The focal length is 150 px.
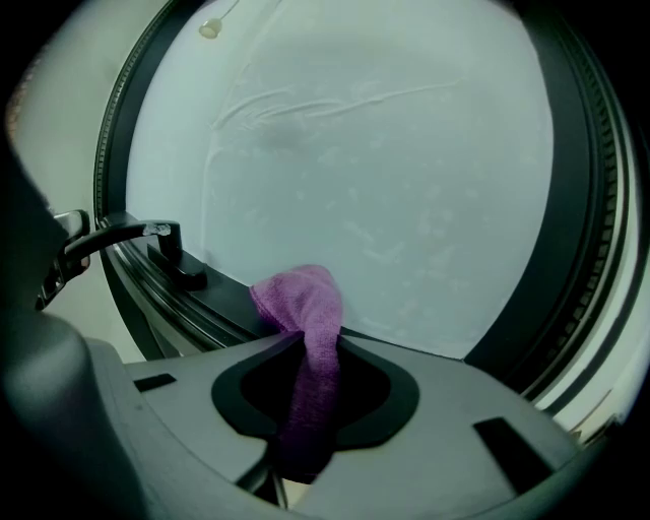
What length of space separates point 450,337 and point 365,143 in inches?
8.69

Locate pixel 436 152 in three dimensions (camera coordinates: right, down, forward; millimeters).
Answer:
(90, -85, 94)

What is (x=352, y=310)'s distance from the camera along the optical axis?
154 mm

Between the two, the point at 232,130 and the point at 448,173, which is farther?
the point at 232,130

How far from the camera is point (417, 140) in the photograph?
0.310 feet

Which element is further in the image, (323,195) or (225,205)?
(225,205)

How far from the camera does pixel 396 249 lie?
0.420 ft

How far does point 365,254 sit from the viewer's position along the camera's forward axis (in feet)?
0.45

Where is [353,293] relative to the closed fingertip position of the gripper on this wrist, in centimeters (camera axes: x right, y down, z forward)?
(3.5, -1.8, 4.2)

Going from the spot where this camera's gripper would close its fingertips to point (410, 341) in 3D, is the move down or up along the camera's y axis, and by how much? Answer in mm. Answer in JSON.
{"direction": "down", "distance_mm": 43}

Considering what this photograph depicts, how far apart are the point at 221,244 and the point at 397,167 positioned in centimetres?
20.2

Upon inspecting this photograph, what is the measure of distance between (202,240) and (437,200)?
0.27 m

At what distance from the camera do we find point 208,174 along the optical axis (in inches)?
5.59

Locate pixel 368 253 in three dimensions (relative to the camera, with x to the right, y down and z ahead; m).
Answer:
(0.038, -0.004, 0.135)

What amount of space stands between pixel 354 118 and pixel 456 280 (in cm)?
17.4

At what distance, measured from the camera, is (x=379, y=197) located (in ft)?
0.39

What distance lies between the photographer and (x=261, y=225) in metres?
0.15

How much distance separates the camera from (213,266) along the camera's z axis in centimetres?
18.0

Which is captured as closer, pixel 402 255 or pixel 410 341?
pixel 402 255

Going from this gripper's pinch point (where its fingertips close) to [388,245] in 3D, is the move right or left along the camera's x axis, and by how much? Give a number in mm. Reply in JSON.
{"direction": "right", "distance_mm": 62}

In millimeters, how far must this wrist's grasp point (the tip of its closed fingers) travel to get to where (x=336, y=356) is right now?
24

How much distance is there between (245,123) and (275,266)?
156 millimetres

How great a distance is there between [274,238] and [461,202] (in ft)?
0.58

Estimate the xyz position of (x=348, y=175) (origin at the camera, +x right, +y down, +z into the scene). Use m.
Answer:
(0.019, -0.068, 0.117)

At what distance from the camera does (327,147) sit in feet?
0.37
